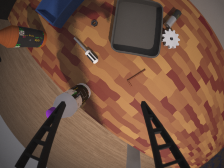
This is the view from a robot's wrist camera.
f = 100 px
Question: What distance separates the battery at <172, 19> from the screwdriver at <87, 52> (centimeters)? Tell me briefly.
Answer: Looks like 24.8 cm.

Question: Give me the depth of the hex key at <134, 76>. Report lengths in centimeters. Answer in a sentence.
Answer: It's 26.0 cm away.

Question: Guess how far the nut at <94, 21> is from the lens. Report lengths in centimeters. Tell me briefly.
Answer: Somewhere near 23.6 cm.

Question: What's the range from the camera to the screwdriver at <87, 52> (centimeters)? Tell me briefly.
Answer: Close to 24.7 cm.

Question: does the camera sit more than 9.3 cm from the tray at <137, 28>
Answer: yes

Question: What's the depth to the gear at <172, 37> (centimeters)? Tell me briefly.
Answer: About 20.8 cm from the camera.

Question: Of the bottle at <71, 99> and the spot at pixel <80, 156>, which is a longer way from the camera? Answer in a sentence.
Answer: The spot at pixel <80, 156> is farther.

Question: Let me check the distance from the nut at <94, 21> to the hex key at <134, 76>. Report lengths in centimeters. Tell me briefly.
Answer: Close to 19.0 cm.

